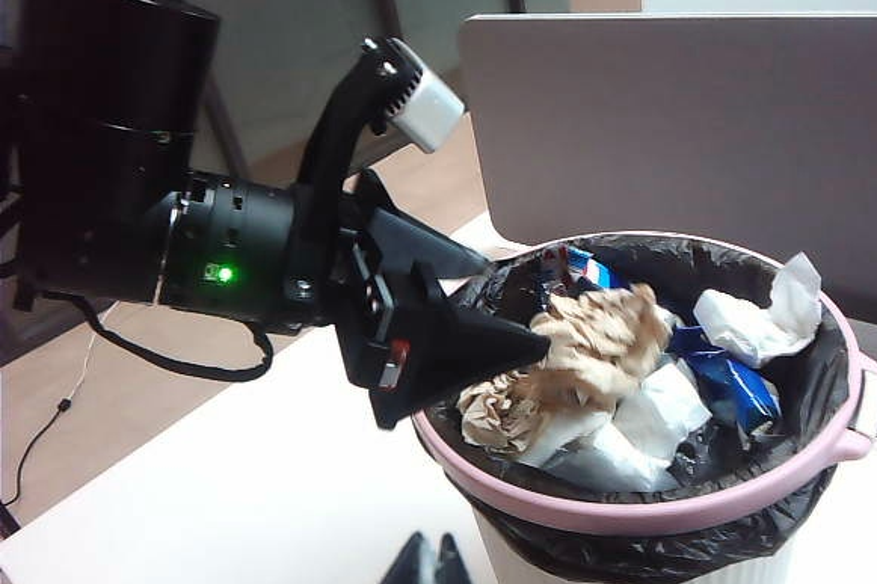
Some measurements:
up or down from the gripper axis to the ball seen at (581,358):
down
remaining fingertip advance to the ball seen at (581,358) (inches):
8
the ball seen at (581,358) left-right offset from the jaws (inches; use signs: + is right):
2
